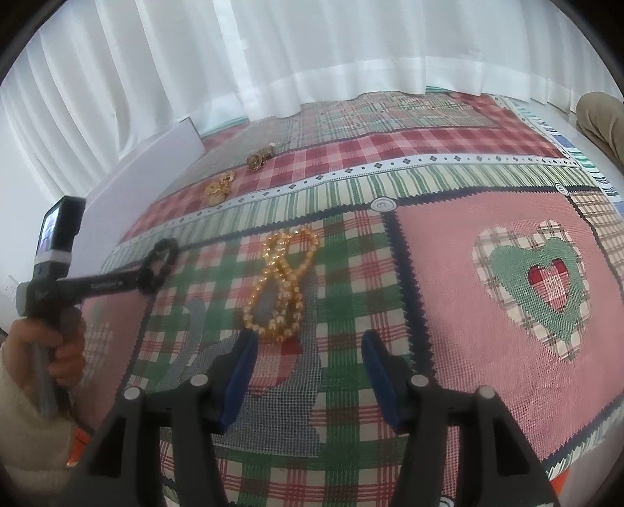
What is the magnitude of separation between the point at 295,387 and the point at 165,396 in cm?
8.6

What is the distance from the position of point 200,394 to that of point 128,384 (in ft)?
0.58

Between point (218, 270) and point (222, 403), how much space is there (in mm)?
167

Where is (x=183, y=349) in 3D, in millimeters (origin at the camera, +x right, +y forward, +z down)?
(-103, 173, 67)

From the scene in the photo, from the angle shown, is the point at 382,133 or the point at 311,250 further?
the point at 382,133

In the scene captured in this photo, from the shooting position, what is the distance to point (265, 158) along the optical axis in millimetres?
326

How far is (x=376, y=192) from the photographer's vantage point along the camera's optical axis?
21.7 cm

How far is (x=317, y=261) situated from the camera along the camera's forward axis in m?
0.19

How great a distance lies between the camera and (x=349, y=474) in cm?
9.3

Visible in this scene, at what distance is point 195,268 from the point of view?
228mm

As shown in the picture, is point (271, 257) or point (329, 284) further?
point (271, 257)

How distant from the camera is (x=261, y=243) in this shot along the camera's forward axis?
220 mm

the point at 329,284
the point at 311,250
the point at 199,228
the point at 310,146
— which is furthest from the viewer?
the point at 310,146

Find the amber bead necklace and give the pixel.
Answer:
(281, 285)

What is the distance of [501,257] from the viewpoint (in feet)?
0.46

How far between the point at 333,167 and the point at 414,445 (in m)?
0.28

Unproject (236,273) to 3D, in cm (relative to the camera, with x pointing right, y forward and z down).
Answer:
(-6.3, 20.6, 0.4)

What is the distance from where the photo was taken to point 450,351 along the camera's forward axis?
0.387ft
